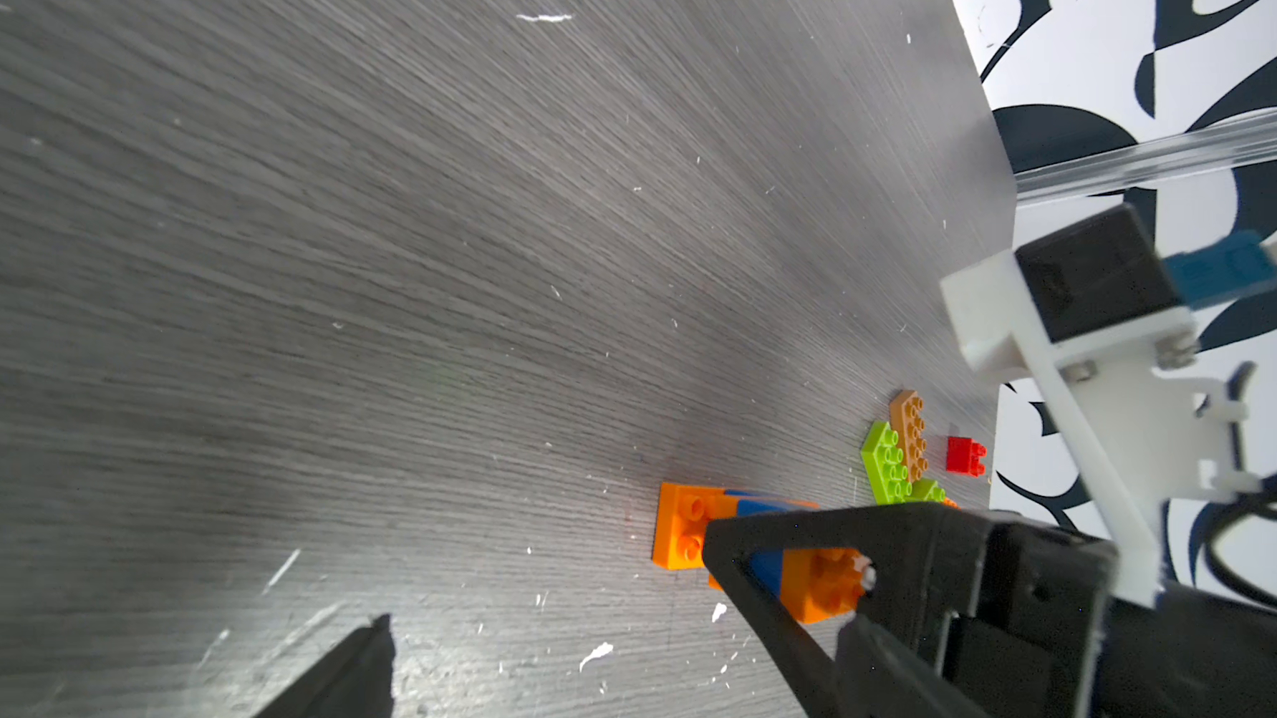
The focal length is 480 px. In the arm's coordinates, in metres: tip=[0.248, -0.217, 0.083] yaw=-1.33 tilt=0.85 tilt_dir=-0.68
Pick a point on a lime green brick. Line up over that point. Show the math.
Lime green brick: at (883, 458)
Spot straight below the gripper: (449, 564)
Error right in the image ≈ 0.307 m
Error up in the image ≈ 0.003 m
Image right, in the arm's axes = (cos(yaw), sin(yaw)) = (cos(-1.33), sin(-1.33)) = (0.238, -0.971)
Image up, in the arm's axes = (-sin(yaw), cos(yaw)) = (0.971, 0.238)
Move = error right × image right + error up × image up = 0.307 × (0.238, -0.971) + 0.003 × (0.971, 0.238) = (0.076, -0.297) m
New position = tip + move = (0.248, -0.217) + (0.076, -0.297) = (0.324, -0.514) m
Length of the move = √(0.076² + (-0.297)²) = 0.307 m
Lined up already (within 0.02 m)? 0.307 ≥ 0.02, so no
